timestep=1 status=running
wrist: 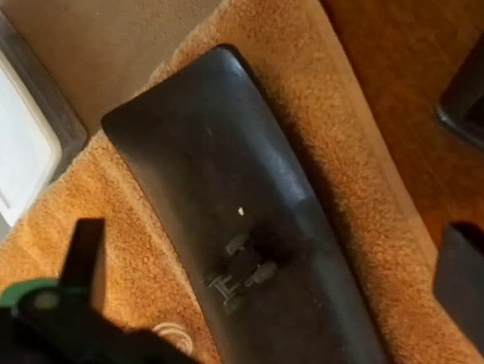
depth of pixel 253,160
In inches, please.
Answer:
11.9
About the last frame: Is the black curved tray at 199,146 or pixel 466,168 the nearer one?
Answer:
pixel 466,168
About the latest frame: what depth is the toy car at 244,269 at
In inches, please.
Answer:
12.3
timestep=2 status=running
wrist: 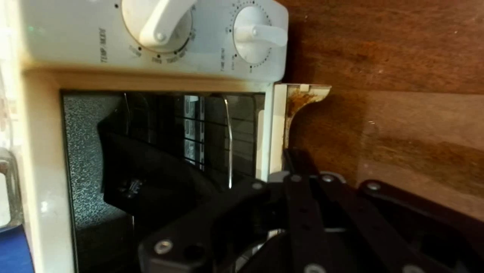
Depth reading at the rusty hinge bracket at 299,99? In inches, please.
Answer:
8.9
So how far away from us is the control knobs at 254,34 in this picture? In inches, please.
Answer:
7.1
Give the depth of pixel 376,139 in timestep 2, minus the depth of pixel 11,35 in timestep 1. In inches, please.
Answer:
-65.1
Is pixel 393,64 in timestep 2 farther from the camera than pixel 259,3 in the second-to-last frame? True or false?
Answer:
False
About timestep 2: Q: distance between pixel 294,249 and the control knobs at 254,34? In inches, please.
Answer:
5.7
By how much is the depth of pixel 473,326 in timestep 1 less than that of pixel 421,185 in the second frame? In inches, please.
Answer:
1.6
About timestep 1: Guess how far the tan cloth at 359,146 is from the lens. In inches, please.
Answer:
10.9
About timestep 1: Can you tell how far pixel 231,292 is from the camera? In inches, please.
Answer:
12.7
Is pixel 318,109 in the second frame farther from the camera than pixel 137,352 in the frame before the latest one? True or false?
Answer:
True
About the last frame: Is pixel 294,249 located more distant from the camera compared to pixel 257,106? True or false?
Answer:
False
